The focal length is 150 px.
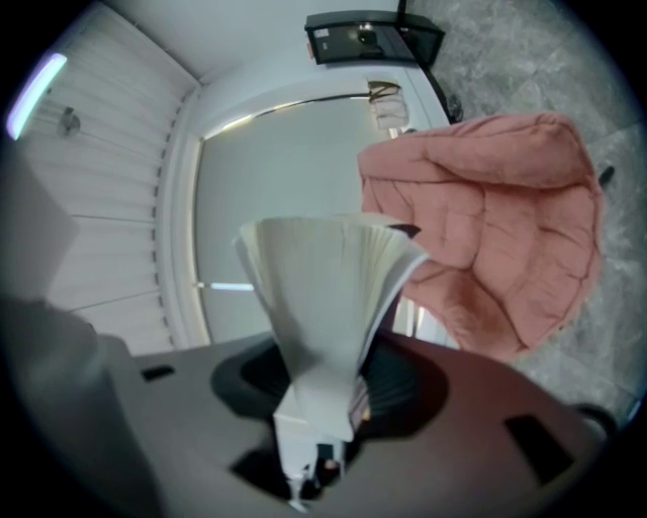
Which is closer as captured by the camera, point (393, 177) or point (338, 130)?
point (393, 177)

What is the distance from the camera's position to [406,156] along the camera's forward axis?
16.22 inches

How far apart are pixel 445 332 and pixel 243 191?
1875 mm

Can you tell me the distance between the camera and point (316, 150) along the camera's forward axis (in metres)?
1.078

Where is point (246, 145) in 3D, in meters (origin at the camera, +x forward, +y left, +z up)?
(1.176, 0.784, 1.068)

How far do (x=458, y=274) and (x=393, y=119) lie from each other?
3.888ft

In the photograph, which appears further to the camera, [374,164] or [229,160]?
[229,160]

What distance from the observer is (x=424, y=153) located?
0.364m

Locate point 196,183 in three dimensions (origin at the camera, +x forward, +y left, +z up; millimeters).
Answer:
(1264, 1428, 786)

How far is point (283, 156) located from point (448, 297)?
143.1 centimetres

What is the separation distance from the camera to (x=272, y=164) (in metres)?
1.139

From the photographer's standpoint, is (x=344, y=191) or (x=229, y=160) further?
(x=229, y=160)

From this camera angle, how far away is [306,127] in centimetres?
108.4

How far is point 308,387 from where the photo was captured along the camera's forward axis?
0.082 metres

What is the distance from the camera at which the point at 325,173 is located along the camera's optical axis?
1075mm

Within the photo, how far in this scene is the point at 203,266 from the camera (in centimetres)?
128.5

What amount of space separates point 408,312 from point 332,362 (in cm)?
120.5
